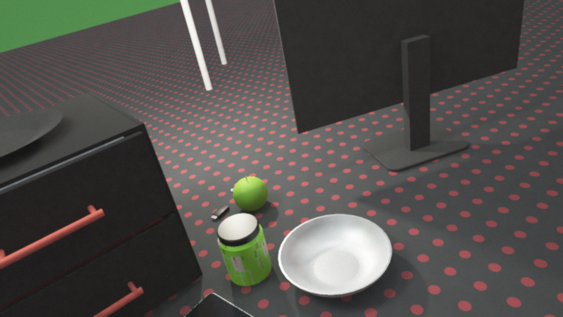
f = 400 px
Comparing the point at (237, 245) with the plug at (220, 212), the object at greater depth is the plug at (220, 212).
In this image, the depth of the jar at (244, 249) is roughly sixty-six centimetres.
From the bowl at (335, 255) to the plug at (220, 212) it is thirty centimetres.
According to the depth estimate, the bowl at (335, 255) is seventy-three centimetres from the camera.
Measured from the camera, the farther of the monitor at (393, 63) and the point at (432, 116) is the point at (432, 116).
